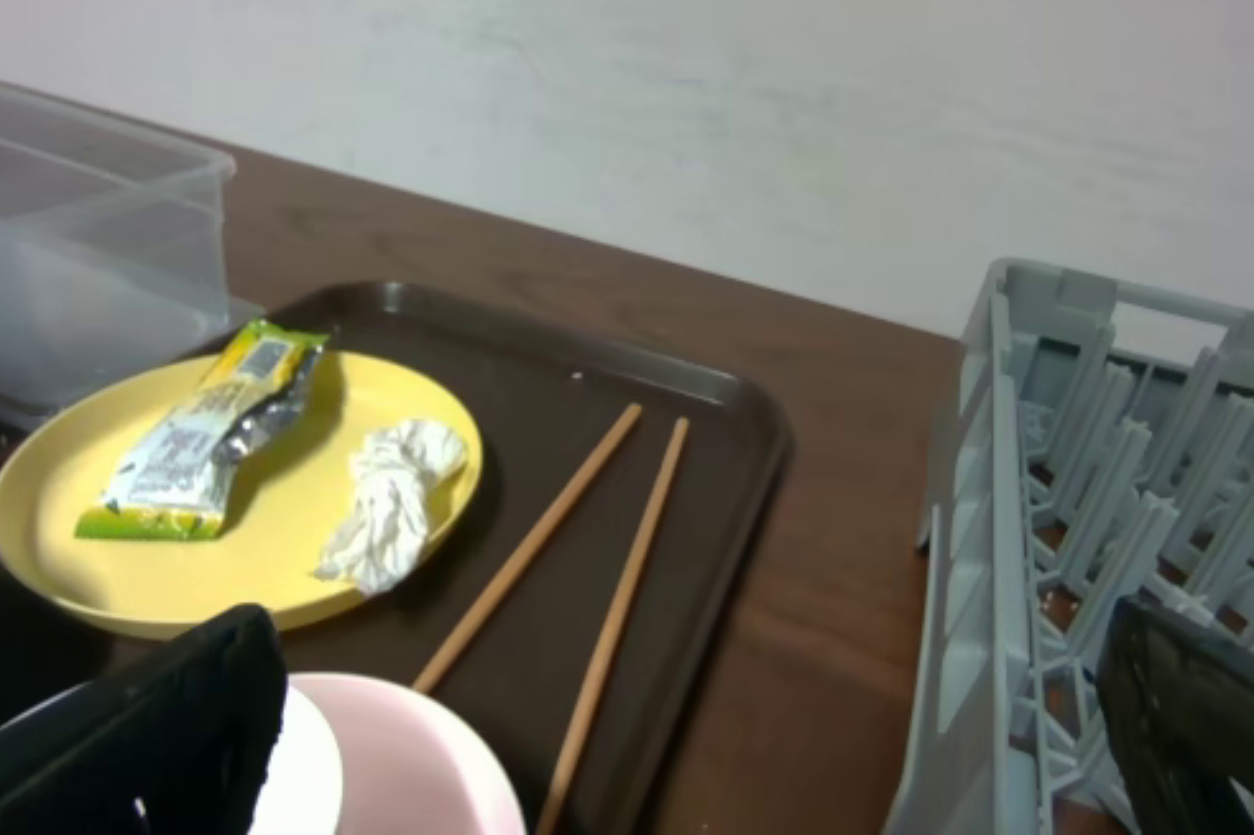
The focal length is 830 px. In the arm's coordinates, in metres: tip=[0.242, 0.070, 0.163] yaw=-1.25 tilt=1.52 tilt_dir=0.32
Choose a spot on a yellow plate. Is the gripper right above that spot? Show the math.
Yellow plate: pixel (146, 588)
Going straight down, the gripper lands: below the image
Gap right in the image ≈ -0.180 m
Gap up in the image ≈ 0.161 m
Image right, in the arm's axes = (cos(yaw), sin(yaw)) = (cos(-1.25), sin(-1.25)) = (0.315, -0.949)
Image up, in the arm's axes = (-sin(yaw), cos(yaw)) = (0.949, 0.315)
Move = gap right × image right + gap up × image up = -0.180 × (0.315, -0.949) + 0.161 × (0.949, 0.315) = (0.096, 0.222) m
Target = tip + move = (0.242, 0.070) + (0.096, 0.222) = (0.338, 0.292) m
Length of the move = √(0.096² + 0.222²) = 0.242 m
Lined up (within 0.02 m)? 0.242 ≥ 0.02, so no
